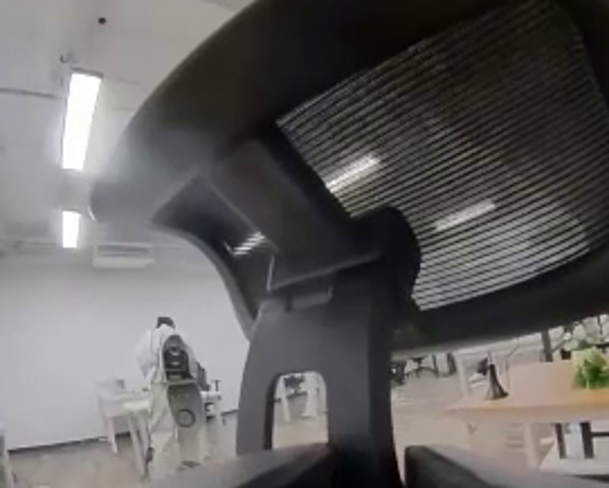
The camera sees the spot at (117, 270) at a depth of 5.14m.
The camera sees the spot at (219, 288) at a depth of 5.98m.
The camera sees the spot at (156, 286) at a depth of 5.41m.
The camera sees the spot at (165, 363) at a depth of 2.49m.
